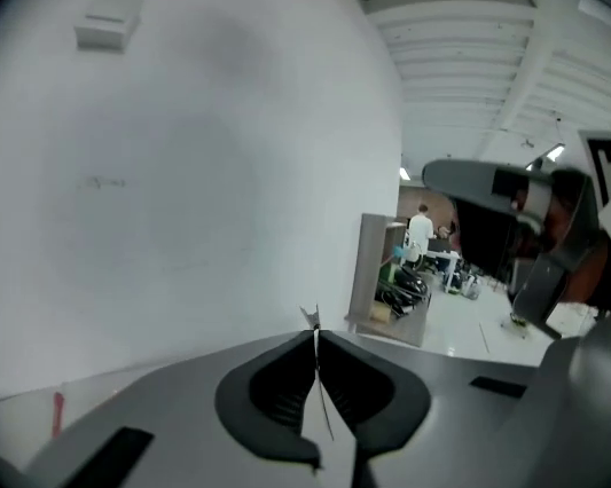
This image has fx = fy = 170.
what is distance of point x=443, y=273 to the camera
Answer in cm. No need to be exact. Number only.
291

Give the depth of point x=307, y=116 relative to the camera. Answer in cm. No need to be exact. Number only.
44

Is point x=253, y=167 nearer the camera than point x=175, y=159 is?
No.

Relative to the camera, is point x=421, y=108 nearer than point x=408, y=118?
Yes.

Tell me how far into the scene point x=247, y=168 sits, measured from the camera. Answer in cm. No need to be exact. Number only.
35

